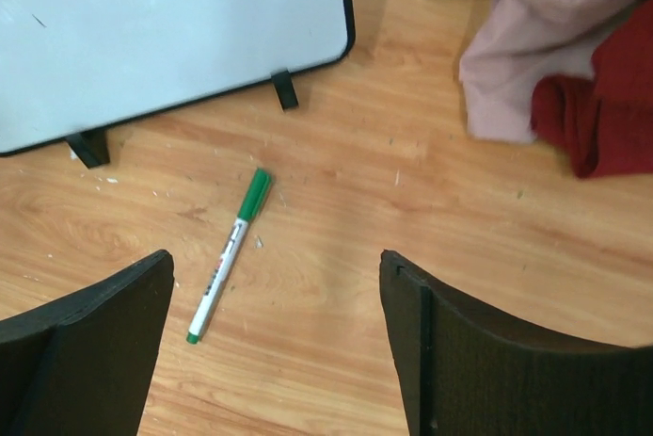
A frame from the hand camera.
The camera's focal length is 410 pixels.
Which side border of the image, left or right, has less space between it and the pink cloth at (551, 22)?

right

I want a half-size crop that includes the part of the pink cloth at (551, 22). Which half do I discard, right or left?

left

